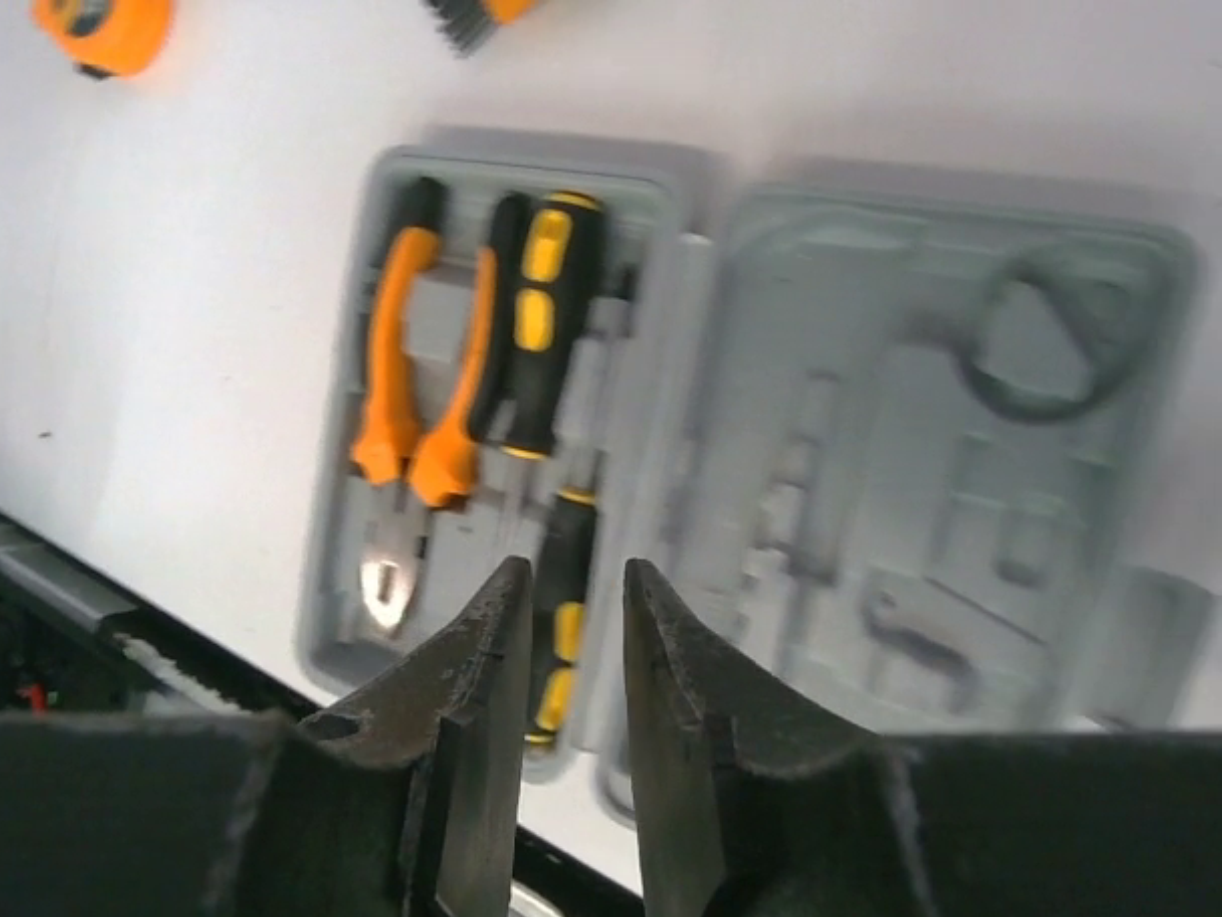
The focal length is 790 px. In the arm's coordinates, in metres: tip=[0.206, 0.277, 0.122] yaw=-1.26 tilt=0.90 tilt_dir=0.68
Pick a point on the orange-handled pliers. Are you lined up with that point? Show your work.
Orange-handled pliers: pixel (425, 473)
Going straight down, the gripper lands at: (719, 513)
Gap right in the picture ≈ -0.099 m
Gap up in the picture ≈ 0.012 m
Picture right, in the arm's axes = (cos(yaw), sin(yaw)) = (cos(-1.26), sin(-1.26)) = (0.306, -0.952)
Picture up, in the arm's axes = (-sin(yaw), cos(yaw)) = (0.952, 0.306)
Move = gap right × picture right + gap up × picture up = -0.099 × (0.306, -0.952) + 0.012 × (0.952, 0.306) = (-0.019, 0.098) m
Goal = tip + move = (0.206, 0.277) + (-0.019, 0.098) = (0.187, 0.375) m
Length of the move = √((-0.019)² + 0.098²) = 0.100 m
Lined up (within 0.02 m)? 0.100 ≥ 0.02, so no
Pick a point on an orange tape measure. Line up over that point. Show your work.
Orange tape measure: pixel (111, 39)
Going straight down, the gripper lands at: (719, 513)
Gap right in the picture ≈ -0.263 m
Gap up in the picture ≈ 0.194 m
Picture right, in the arm's axes = (cos(yaw), sin(yaw)) = (cos(-1.26), sin(-1.26)) = (0.306, -0.952)
Picture up, in the arm's axes = (-sin(yaw), cos(yaw)) = (0.952, 0.306)
Move = gap right × picture right + gap up × picture up = -0.263 × (0.306, -0.952) + 0.194 × (0.952, 0.306) = (0.104, 0.310) m
Goal = tip + move = (0.206, 0.277) + (0.104, 0.310) = (0.310, 0.587) m
Length of the move = √(0.104² + 0.310²) = 0.327 m
Lined up before the move (within 0.02 m)? 0.327 ≥ 0.02, so no
